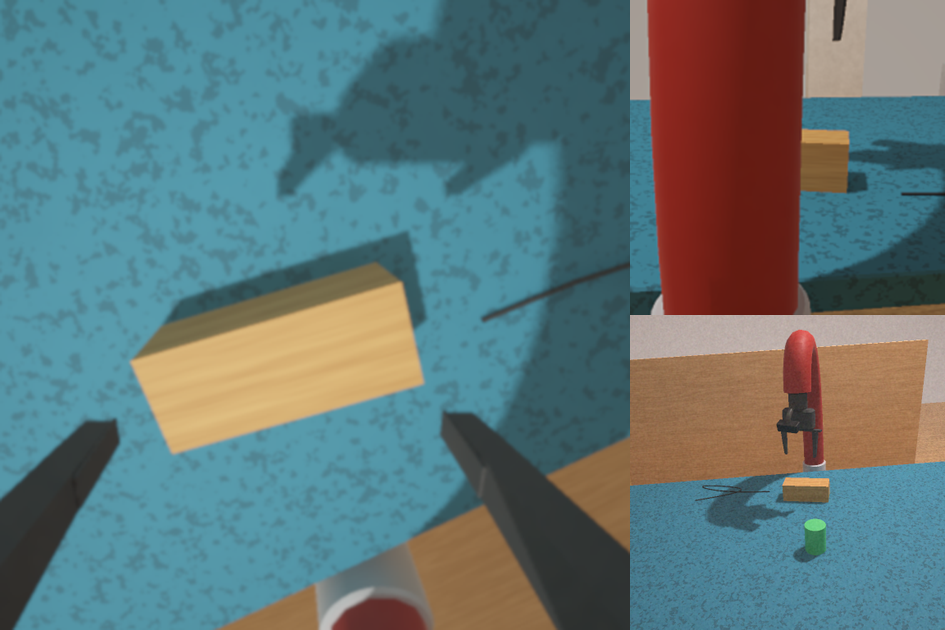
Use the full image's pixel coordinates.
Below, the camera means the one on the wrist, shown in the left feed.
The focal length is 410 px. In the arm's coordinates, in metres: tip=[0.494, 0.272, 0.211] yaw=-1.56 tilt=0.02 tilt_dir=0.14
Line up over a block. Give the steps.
Block: at (280, 358)
Spot straight below the gripper: (280, 286)
Gap right in the image: about 0.000 m
Gap up in the image: about -0.025 m
Image right, in the arm's axes = (cos(yaw), sin(yaw)) = (cos(-1.56), sin(-1.56)) = (0.011, -1.000)
Image up, in the arm's axes = (-sin(yaw), cos(yaw)) = (1.000, 0.011)
Move = gap right * image right + gap up * image up = 0.000 * (0.011, -1.000) + (-0.025) * (1.000, 0.011) = (-0.025, 0.000) m
New position = tip + move = (0.494, 0.272) + (-0.025, 0.000) = (0.469, 0.272) m
Distance to move = sqrt((-0.025)^2 + 0.000^2) = 0.025 m
Already lined up (within 0.02 m)? 0.025 >= 0.02, so no
